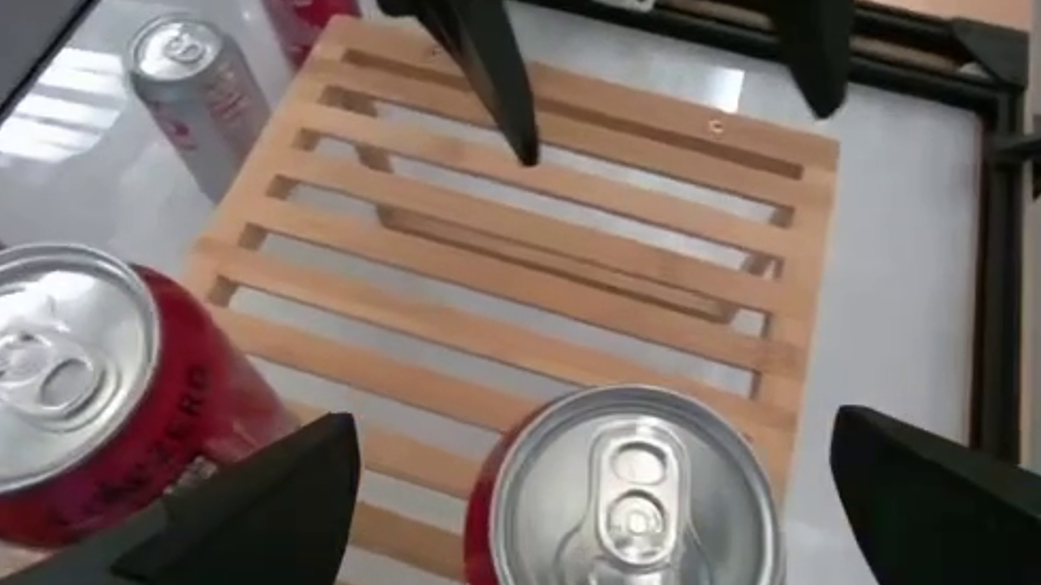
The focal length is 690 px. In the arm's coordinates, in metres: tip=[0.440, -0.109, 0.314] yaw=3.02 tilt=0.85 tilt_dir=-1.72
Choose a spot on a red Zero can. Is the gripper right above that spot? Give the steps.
Red Zero can: pixel (71, 393)
Where the gripper would land: (582, 500)
Gap right in the picture ≈ -0.101 m
Gap up in the picture ≈ 0.018 m
Picture right, in the arm's axes = (cos(yaw), sin(yaw)) = (cos(3.02), sin(3.02)) = (-0.993, 0.121)
Picture up, in the arm's axes = (-sin(yaw), cos(yaw)) = (-0.121, -0.993)
Move = gap right × picture right + gap up × picture up = -0.101 × (-0.993, 0.121) + 0.018 × (-0.121, -0.993) = (0.098, -0.030) m
Target = tip + move = (0.440, -0.109) + (0.098, -0.030) = (0.538, -0.139) m
Distance to move = √(0.098² + (-0.030)²) = 0.102 m
Lined up (within 0.02 m)? 0.102 ≥ 0.02, so no
